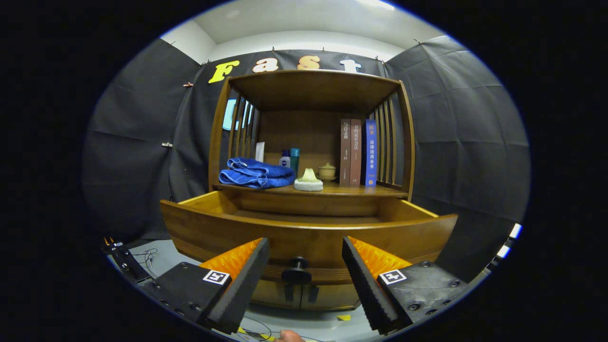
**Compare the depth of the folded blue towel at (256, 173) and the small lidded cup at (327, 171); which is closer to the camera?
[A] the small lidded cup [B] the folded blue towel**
[B] the folded blue towel

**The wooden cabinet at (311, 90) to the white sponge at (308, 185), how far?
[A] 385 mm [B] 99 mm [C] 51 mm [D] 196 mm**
[A] 385 mm

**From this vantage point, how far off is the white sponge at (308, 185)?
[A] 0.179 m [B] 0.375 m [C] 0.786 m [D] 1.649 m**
[B] 0.375 m

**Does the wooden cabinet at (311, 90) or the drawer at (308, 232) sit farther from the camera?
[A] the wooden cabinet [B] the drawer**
[A] the wooden cabinet

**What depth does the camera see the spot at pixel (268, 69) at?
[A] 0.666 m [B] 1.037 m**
[B] 1.037 m

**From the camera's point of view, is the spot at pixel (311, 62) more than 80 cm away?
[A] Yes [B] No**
[A] Yes

